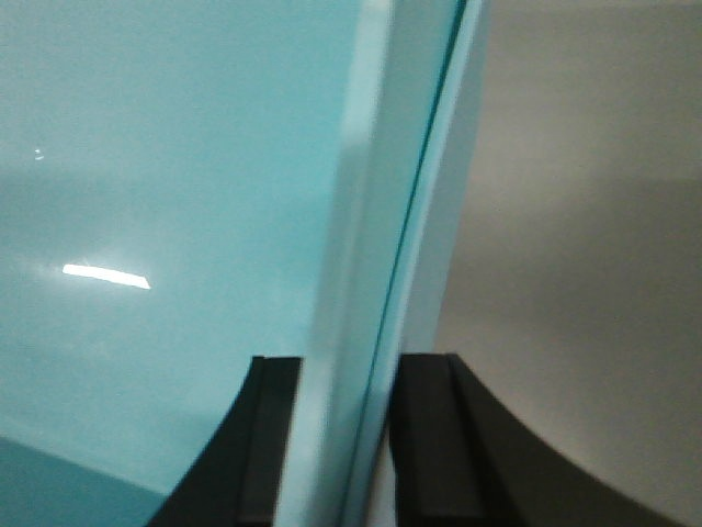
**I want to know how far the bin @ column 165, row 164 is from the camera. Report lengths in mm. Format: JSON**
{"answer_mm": 199}

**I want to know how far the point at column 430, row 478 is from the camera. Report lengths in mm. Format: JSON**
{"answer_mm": 81}

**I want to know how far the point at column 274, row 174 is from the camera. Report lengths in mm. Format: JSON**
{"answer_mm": 191}

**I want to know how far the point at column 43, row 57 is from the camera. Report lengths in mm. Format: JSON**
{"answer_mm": 211}

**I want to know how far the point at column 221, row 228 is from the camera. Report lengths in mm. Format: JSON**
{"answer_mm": 195}

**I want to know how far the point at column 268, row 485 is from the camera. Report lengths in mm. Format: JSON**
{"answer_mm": 76}

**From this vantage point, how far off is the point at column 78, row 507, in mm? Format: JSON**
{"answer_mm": 212}

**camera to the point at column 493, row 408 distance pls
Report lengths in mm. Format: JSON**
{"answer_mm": 90}

